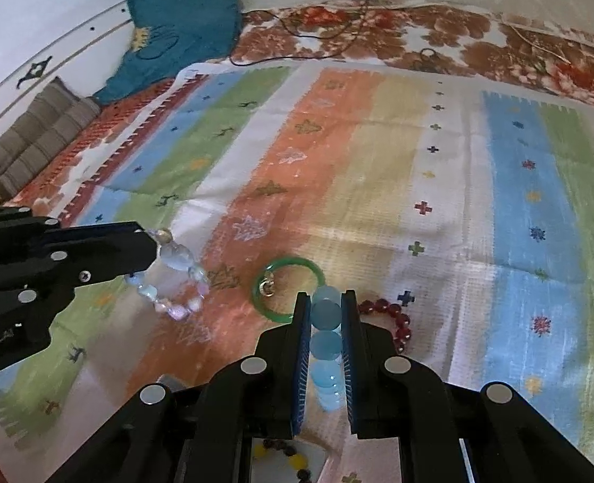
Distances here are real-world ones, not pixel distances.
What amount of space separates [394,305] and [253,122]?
38.3 cm

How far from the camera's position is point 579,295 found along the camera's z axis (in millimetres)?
243

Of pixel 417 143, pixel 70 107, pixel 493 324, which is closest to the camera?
pixel 493 324

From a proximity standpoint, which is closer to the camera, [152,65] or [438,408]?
[438,408]

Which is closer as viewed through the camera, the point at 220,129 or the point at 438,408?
the point at 438,408

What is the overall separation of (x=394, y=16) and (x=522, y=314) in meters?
0.792

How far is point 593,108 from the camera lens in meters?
0.414

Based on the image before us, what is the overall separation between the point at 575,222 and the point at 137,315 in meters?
0.532

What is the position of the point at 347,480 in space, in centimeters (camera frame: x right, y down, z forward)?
(3.4, 18.9, 20.4)

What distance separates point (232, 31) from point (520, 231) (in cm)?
88.0

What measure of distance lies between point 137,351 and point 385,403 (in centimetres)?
31.0

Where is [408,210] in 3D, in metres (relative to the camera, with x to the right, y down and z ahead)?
(0.125, -0.035, 0.353)

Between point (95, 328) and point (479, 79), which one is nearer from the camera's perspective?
point (95, 328)

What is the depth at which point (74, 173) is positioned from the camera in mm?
574

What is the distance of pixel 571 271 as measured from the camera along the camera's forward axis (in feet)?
0.854

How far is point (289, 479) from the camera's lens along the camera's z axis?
0.700 feet

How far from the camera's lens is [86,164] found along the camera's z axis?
1.912 ft

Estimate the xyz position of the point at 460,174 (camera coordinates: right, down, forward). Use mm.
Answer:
(206, -85, 372)

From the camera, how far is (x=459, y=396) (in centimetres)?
6.8

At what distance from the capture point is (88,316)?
1.123 ft

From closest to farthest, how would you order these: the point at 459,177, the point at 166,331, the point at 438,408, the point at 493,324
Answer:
the point at 438,408 < the point at 493,324 < the point at 166,331 < the point at 459,177

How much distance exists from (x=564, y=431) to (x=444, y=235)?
24.1cm

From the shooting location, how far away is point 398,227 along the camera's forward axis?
13.44 inches
